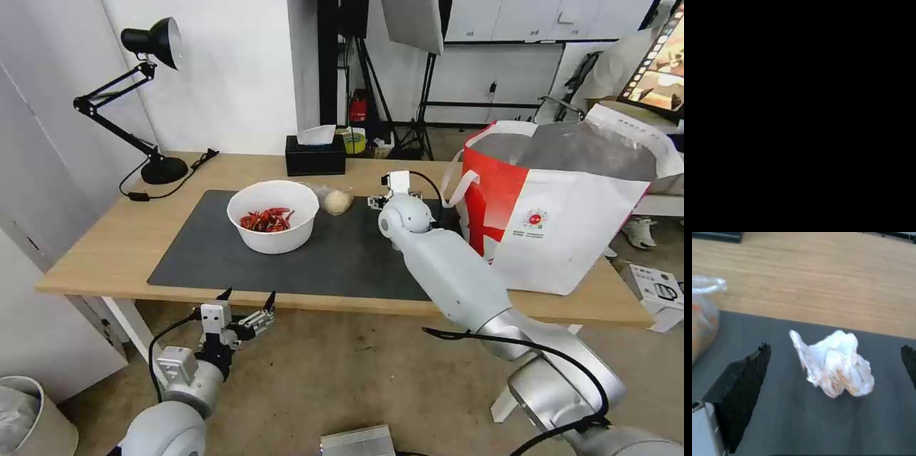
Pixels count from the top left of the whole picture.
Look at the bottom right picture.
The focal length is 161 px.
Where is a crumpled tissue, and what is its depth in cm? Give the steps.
Pixel: (834, 366)
Edges: (806, 370), (857, 351)
Span in the image = sqrt((857 - 806)**2 + (370 - 351)**2) = 54 px
Actual span ~ 5.8 cm
Depth = focal length * actual span / span in the image = 161 * 5.8 / 54 = 17.3 cm
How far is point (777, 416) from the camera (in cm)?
14.9
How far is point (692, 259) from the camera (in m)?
0.237
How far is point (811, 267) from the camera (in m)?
0.281
